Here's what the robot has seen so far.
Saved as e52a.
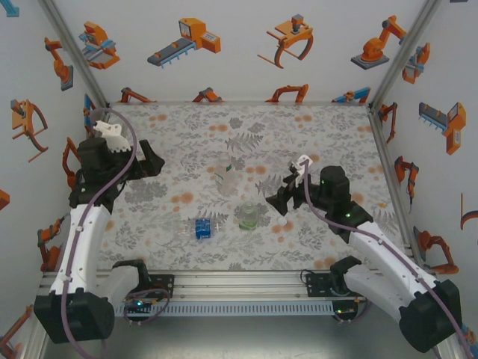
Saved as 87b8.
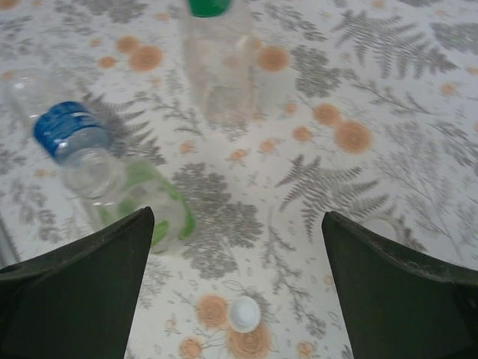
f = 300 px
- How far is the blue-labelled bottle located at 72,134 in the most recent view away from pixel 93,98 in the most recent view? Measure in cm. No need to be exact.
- 11 cm.
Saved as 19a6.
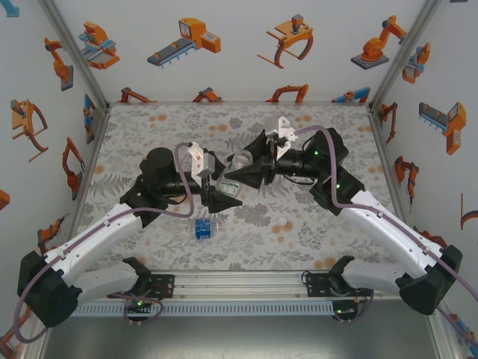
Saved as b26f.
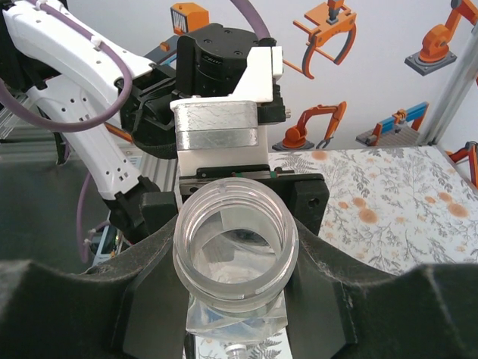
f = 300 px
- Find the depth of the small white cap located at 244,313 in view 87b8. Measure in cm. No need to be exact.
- 28 cm.
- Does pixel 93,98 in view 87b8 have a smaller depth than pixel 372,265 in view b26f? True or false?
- True.
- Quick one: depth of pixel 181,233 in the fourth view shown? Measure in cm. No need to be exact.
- 11 cm.
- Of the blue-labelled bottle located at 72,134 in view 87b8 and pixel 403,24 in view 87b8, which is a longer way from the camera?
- Pixel 403,24 in view 87b8.
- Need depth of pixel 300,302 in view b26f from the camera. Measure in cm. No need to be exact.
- 10 cm.
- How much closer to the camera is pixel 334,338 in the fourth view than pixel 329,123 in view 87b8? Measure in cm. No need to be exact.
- 28 cm.
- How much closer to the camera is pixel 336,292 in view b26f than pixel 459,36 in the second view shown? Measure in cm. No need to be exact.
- 31 cm.
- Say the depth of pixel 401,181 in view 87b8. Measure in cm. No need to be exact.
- 31 cm.
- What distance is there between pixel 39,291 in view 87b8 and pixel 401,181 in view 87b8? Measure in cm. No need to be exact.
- 33 cm.
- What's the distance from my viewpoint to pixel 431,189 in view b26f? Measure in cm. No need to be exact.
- 70 cm.
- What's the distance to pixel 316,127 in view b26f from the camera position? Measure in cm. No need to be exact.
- 84 cm.
